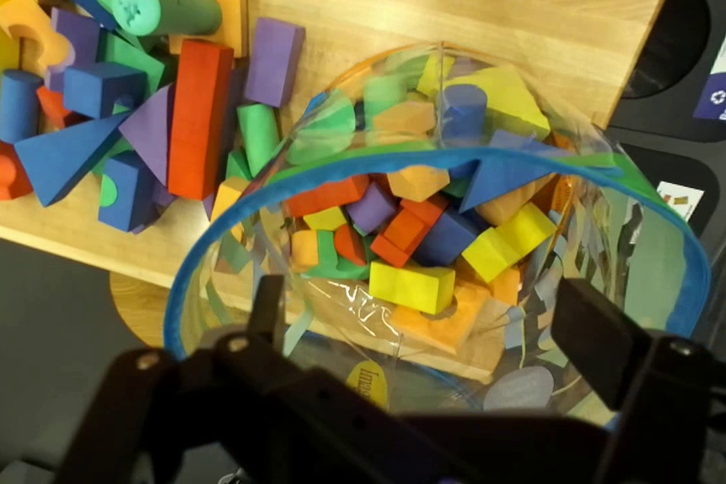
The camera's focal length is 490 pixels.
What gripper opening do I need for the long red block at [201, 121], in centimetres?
4.6 cm.
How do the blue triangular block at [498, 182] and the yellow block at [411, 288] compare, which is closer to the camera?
The blue triangular block.
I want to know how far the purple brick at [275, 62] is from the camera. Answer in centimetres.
47.0 cm.
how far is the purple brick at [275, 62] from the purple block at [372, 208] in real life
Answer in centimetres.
16.7 cm.
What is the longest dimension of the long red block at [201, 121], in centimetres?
15.0 cm.
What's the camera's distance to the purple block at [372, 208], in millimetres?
465 mm.
